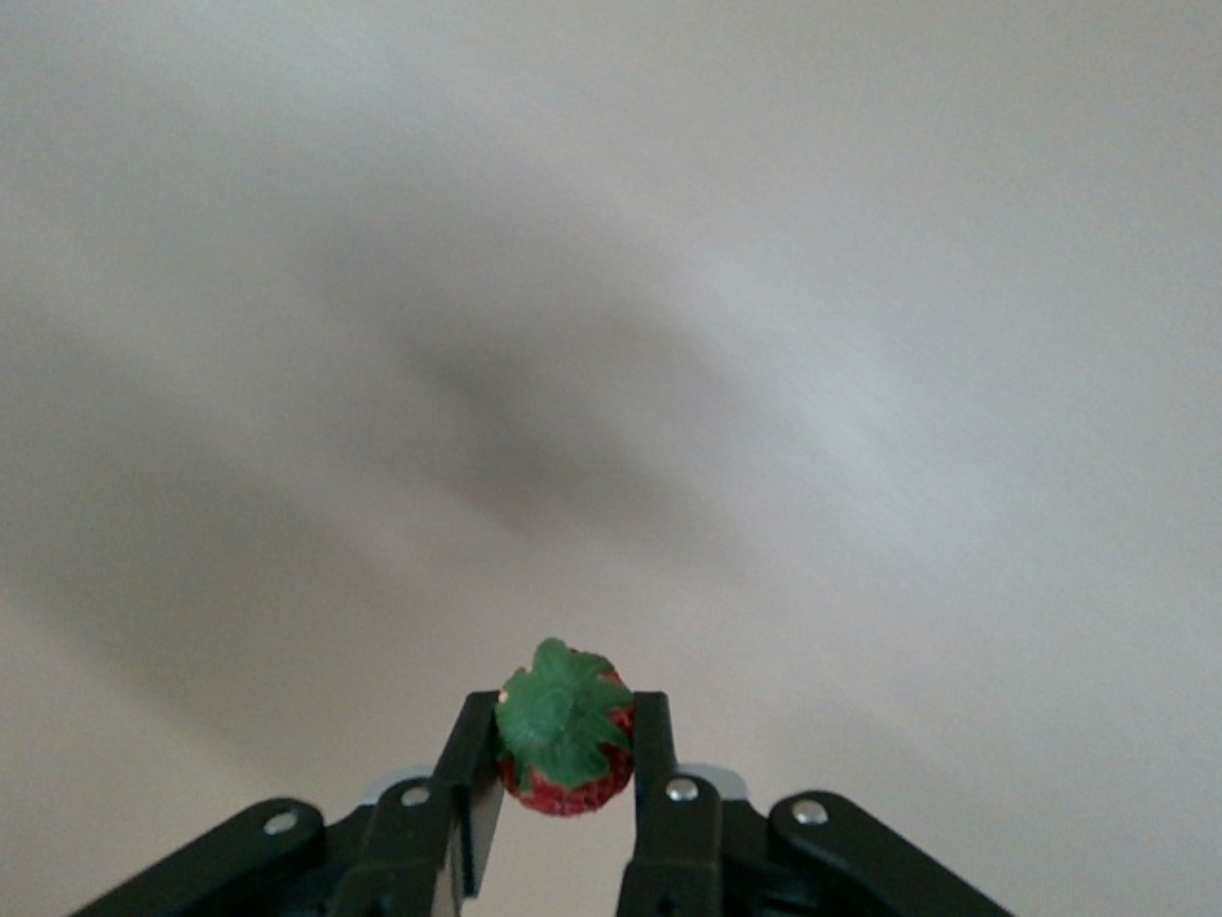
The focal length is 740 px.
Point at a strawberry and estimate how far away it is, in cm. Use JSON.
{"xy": [566, 707], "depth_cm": 13.4}
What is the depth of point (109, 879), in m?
0.35
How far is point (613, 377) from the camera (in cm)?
29.2
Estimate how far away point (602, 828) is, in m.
0.32
